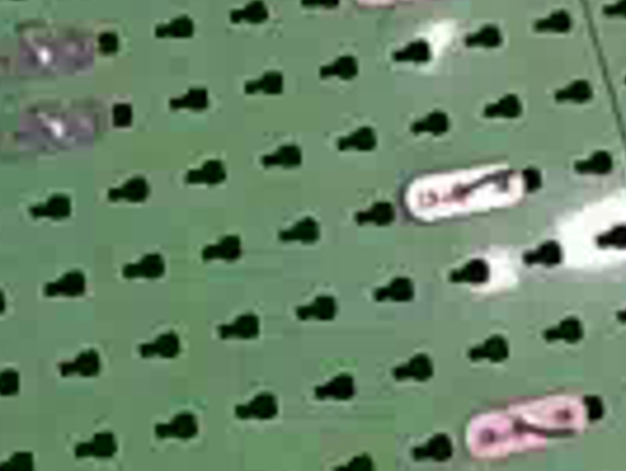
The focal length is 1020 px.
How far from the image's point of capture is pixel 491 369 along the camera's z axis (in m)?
0.68

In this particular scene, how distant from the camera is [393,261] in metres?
0.69

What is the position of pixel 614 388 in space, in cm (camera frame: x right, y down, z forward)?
(20.1, 10.1, 68.4)

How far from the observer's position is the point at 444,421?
26.63 inches

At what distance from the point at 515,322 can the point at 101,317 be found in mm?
274

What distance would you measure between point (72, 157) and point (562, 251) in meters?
0.34

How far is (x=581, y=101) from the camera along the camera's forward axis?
2.383 ft

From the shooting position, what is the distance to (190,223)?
2.243 feet

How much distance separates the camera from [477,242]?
69.1cm

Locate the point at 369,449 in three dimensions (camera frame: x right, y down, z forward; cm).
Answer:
(3.7, 13.7, 67.2)

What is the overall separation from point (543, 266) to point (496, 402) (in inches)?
3.79

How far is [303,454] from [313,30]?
28.5 cm

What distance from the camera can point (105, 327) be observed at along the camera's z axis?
0.67 m

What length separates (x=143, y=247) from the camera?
2.229 ft

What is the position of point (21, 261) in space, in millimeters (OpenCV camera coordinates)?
(-191, 16, 676)

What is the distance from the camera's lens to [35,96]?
27.11 inches
